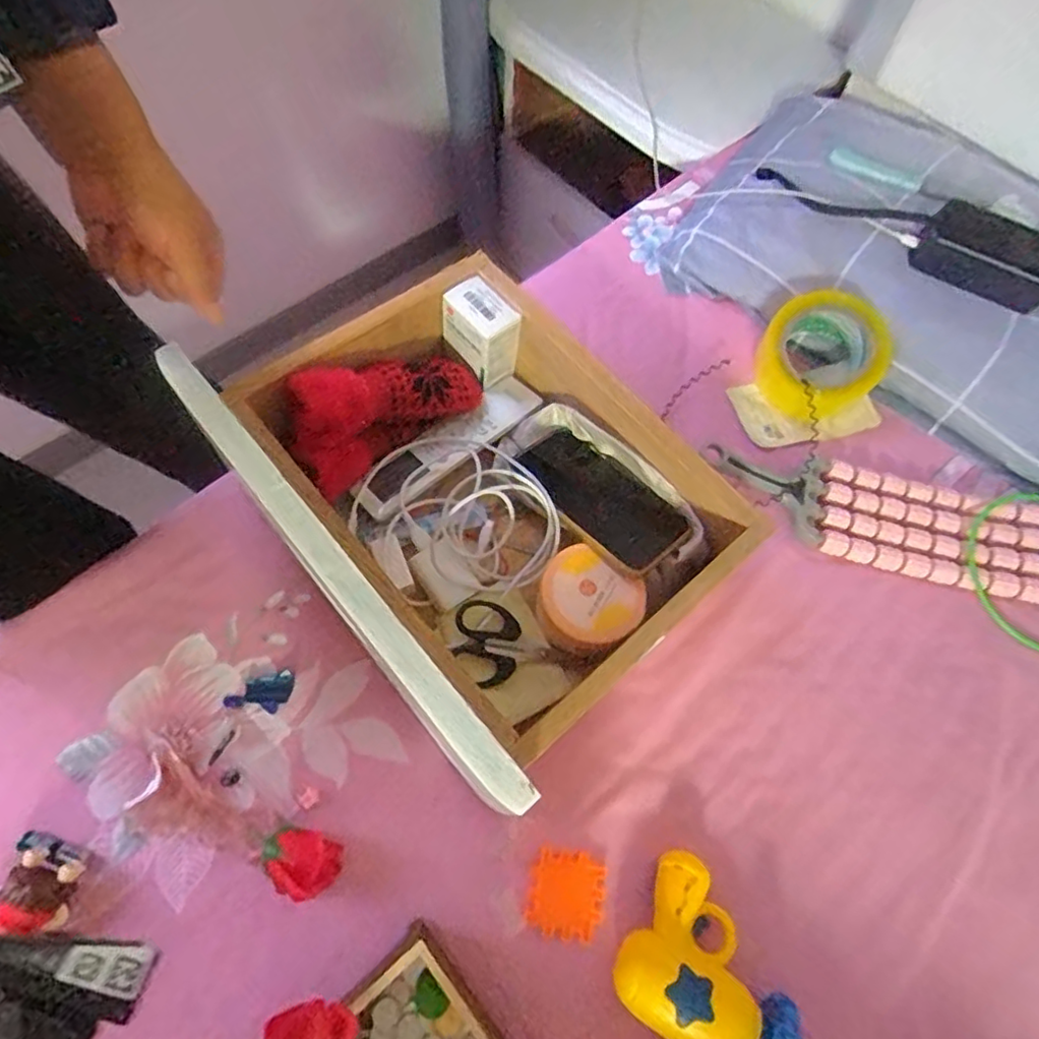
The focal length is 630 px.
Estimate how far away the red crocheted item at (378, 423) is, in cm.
53.2
